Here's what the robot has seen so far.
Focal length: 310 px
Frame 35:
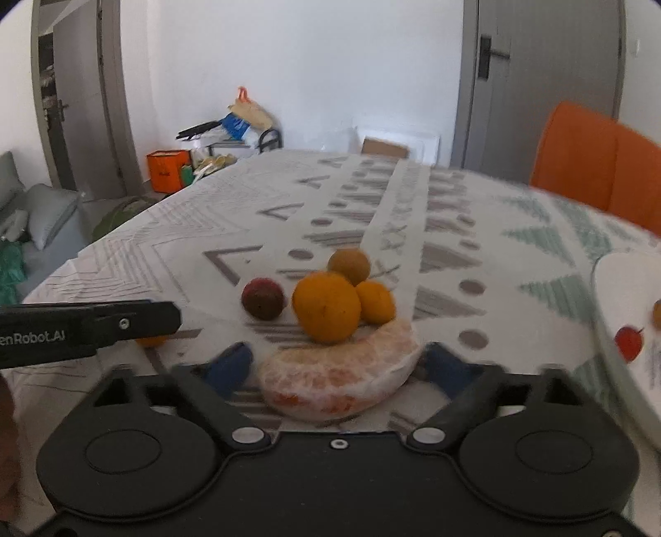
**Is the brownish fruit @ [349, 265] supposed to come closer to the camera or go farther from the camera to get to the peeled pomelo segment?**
closer

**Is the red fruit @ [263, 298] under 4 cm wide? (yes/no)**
Yes

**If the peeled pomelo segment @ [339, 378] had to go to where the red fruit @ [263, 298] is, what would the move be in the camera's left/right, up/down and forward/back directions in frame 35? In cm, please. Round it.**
left: 4, up: 3, forward: 5

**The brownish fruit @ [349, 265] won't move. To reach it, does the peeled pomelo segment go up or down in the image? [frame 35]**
up

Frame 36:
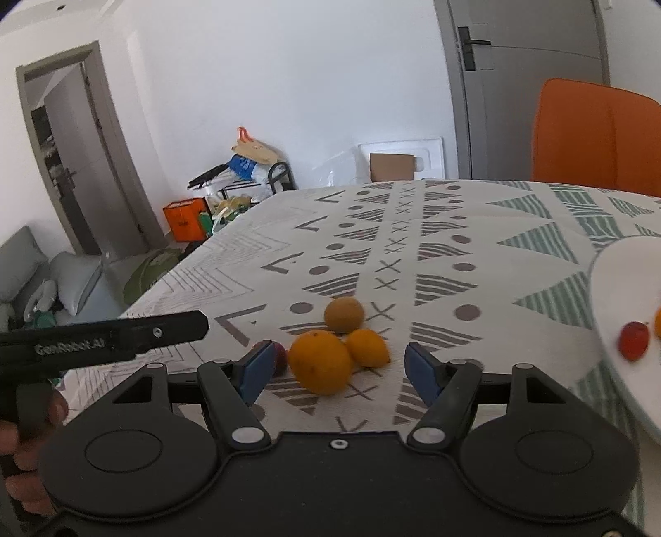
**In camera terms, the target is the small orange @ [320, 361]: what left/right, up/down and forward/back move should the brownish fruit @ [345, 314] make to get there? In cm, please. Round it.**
left: 1, down: 2, back: 4

